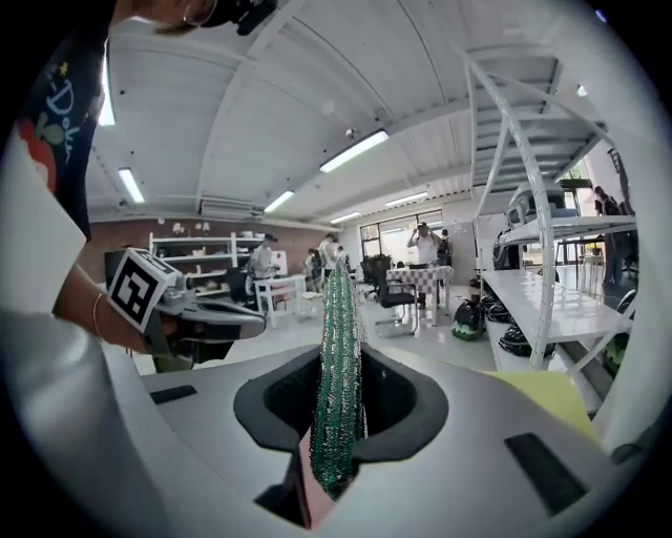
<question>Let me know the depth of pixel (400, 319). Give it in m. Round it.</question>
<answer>Maybe 2.3 metres.</answer>
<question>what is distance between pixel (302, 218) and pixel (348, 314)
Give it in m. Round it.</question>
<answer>Somewhere around 5.4 metres.</answer>
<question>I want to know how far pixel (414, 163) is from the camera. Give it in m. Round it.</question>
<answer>Pixel (414, 163) sits about 2.9 metres away.</answer>
